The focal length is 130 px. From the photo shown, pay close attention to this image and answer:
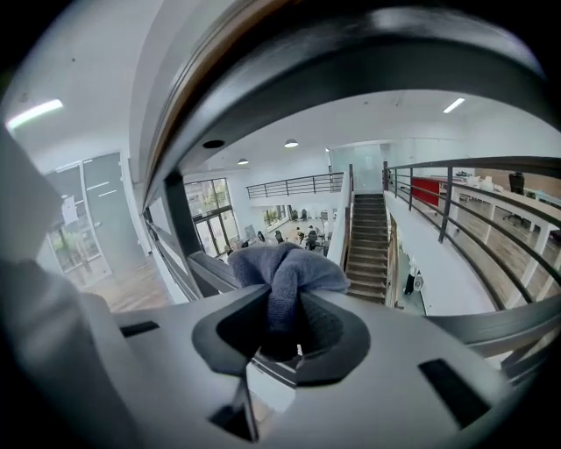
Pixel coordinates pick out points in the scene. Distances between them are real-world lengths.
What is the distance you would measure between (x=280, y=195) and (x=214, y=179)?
3.949 m

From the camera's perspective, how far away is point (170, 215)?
211 millimetres

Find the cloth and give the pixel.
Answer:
(282, 273)

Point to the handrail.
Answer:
[235, 94]

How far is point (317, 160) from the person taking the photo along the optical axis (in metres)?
5.855

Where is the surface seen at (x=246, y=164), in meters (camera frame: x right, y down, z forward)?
(-2.252, -3.477, 7.846)

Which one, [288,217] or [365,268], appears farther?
[288,217]

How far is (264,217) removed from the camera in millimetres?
10124

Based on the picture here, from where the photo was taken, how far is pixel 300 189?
22.012 ft

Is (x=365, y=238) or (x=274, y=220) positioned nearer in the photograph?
(x=365, y=238)

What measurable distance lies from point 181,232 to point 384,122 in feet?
21.560

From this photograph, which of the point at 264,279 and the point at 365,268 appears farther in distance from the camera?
the point at 365,268

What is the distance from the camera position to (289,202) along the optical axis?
23.614ft

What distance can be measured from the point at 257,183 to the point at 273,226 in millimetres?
4118

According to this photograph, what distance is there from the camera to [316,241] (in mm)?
6792

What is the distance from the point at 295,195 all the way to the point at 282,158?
6.988ft

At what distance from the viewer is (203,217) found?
6617mm

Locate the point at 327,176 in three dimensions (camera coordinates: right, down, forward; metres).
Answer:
(2.108, -1.999, 5.845)

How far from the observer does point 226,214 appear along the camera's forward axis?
7.790 m
